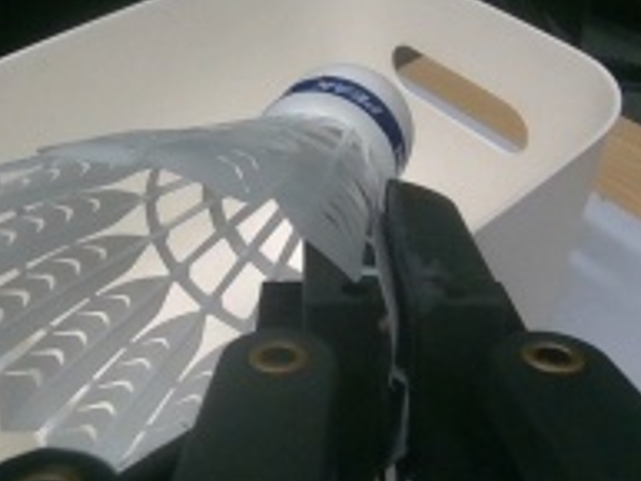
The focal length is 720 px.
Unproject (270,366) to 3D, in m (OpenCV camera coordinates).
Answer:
(-0.005, 0.013, 0.073)

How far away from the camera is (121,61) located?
1.007 feet

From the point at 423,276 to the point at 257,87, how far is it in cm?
29.4

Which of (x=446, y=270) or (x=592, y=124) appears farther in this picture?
(x=592, y=124)

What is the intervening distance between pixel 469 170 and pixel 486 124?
6.02 inches

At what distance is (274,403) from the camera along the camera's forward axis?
68 millimetres

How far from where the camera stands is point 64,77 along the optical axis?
0.966ft

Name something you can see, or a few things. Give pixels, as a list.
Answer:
- white plastic shuttlecock (164, 220)
- bin (526, 164)
- blue band (340, 94)

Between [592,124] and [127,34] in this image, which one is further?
[127,34]

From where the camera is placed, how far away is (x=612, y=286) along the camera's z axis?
14.66 inches

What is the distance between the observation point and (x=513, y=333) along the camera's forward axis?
3.12 inches

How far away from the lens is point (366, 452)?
3.23 inches

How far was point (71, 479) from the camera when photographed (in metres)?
0.060

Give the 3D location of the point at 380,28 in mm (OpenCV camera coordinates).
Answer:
(28, -101, 339)

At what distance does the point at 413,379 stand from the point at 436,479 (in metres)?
0.012

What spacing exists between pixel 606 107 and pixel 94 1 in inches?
42.90

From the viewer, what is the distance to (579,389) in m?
0.068

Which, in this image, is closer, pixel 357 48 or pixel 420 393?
pixel 420 393
